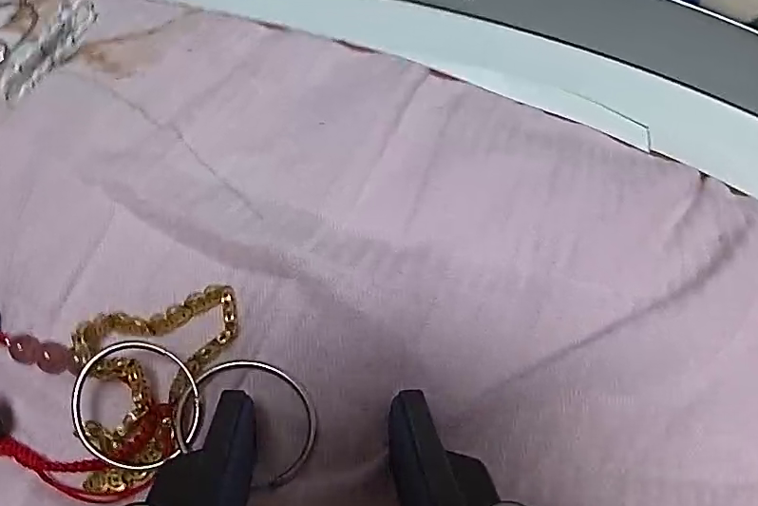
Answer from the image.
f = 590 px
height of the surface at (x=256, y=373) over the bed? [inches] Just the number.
0.0
